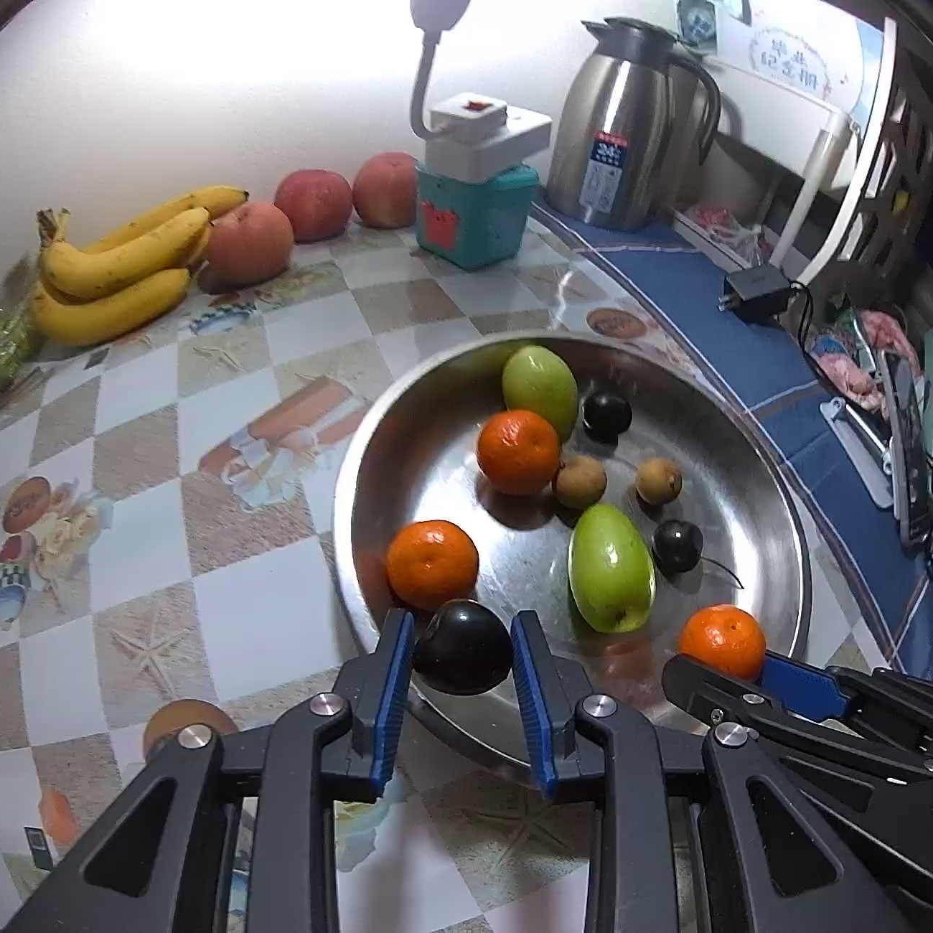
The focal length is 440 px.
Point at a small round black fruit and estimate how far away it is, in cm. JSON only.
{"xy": [463, 656], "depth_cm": 10.4}
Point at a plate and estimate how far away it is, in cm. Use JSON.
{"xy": [411, 461], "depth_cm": 21.0}
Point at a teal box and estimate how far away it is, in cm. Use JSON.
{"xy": [475, 224], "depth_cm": 28.4}
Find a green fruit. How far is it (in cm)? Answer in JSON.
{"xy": [611, 565], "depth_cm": 16.4}
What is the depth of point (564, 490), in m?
0.202
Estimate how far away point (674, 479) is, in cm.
20.4
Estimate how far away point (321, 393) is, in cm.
24.1
